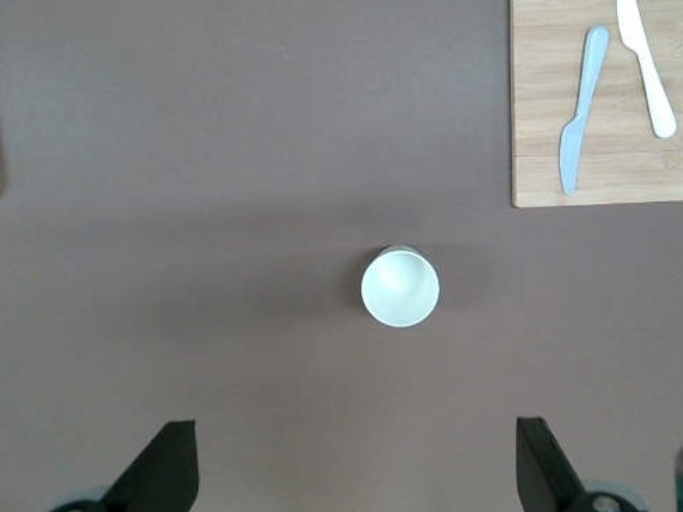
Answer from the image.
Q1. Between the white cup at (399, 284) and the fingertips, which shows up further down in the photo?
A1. The fingertips

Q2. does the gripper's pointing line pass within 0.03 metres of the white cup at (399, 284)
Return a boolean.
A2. False

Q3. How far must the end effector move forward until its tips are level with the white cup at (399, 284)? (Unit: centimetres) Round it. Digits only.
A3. 43

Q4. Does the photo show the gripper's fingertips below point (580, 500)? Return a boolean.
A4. False

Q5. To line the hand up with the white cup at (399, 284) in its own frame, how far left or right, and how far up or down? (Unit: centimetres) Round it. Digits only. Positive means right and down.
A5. [2, 5]

